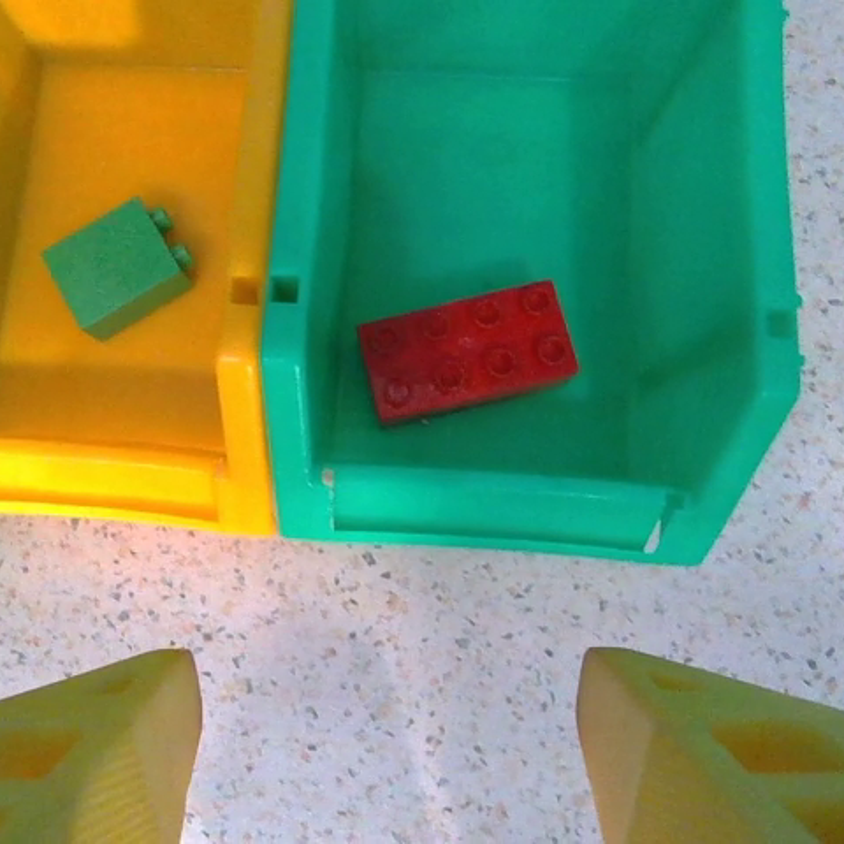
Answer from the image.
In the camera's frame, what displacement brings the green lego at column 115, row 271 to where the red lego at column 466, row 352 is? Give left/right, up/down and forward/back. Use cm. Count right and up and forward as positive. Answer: [11.4, -2.8, -1.3]
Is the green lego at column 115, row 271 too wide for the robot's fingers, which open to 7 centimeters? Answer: no
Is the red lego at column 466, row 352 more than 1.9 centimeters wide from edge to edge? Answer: yes
